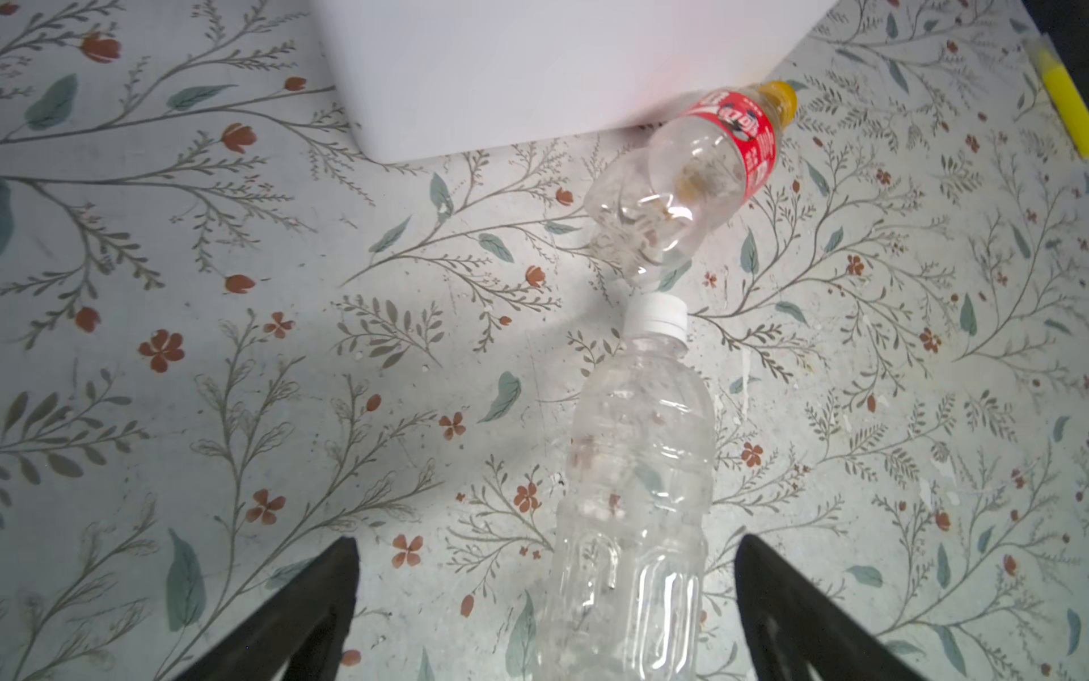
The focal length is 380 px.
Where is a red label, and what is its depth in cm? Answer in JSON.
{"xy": [724, 107], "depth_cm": 20.0}
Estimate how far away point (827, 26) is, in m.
0.334
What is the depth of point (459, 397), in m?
0.193
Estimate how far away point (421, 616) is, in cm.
16.9
